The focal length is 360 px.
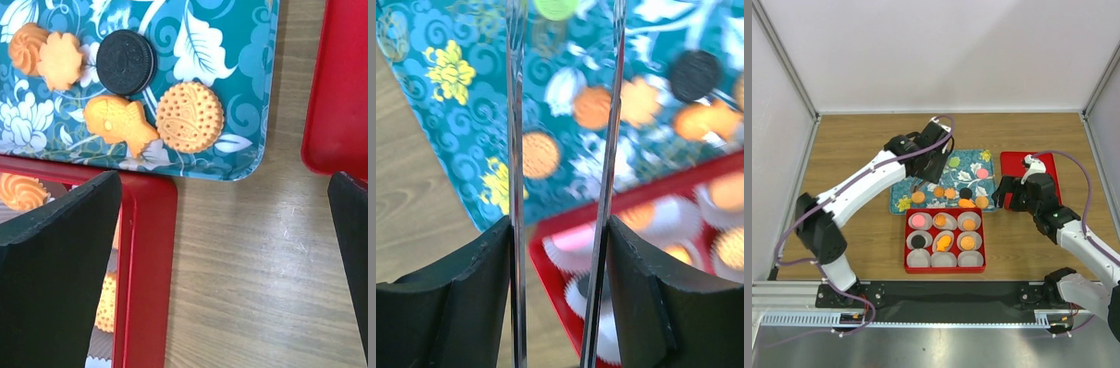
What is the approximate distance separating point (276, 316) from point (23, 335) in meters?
0.193

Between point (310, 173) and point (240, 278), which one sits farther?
point (240, 278)

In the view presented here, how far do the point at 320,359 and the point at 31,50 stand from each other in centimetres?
31.2

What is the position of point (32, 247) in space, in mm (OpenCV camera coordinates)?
(-37, 16, 94)

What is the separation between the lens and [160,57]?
260mm

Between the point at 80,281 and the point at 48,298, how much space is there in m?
0.020

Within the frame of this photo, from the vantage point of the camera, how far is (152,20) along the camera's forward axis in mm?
260

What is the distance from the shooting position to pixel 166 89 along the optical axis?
0.259 meters

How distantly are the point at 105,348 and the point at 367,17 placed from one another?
0.292 metres

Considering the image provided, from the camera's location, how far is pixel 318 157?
0.724 feet

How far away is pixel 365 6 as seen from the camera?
0.202m

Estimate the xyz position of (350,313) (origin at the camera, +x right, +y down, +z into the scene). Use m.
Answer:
(0.107, 0.083, 0.221)

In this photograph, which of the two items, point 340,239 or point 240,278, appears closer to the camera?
point 340,239

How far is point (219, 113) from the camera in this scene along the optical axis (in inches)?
9.27

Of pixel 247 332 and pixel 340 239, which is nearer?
pixel 340 239

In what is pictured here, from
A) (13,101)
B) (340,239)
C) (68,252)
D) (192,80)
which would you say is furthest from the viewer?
(13,101)

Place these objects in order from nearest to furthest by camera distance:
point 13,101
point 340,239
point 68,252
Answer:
point 68,252, point 340,239, point 13,101

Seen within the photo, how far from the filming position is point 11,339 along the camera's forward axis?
3.30 inches

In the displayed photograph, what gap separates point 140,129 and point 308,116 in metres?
0.115

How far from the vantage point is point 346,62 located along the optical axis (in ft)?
0.687

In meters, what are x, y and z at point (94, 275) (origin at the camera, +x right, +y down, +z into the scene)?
(-0.031, 0.033, 0.132)

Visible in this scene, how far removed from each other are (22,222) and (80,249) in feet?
0.072

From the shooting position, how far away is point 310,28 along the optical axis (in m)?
0.217
